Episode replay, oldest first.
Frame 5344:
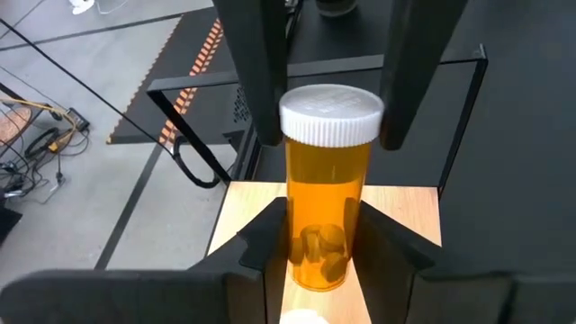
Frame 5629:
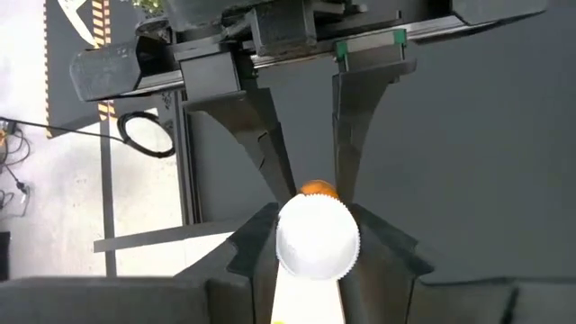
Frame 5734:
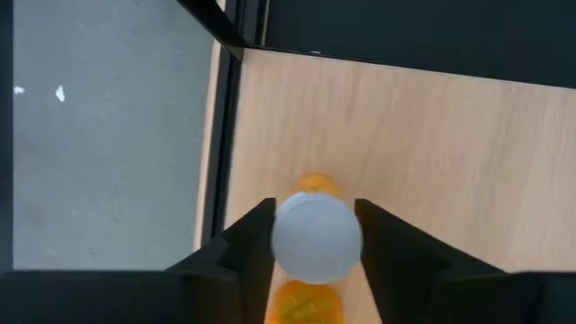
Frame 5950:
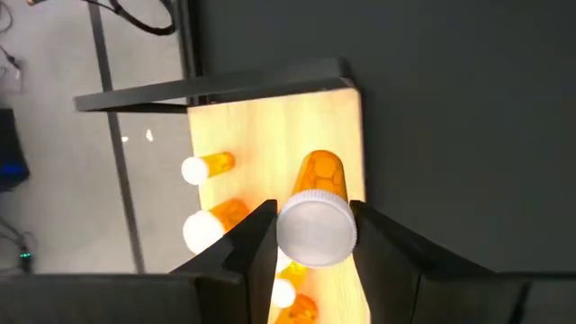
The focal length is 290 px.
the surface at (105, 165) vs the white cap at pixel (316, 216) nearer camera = white cap at pixel (316, 216)
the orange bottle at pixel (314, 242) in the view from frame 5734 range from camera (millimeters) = 83
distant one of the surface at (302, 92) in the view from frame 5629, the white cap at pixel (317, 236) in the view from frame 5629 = surface at (302, 92) in the view from frame 5629
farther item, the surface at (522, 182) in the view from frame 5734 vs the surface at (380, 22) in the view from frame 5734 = surface at (380, 22) in the view from frame 5734
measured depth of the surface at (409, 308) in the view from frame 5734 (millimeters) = 67
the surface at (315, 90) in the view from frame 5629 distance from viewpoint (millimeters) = 411
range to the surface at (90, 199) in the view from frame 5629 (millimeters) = 1675
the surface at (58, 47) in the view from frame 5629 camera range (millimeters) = 1934
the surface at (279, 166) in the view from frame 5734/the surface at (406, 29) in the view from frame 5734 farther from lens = surface at (406, 29) in the view from frame 5734
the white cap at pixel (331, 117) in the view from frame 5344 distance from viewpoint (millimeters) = 63
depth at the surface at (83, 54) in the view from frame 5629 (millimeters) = 108
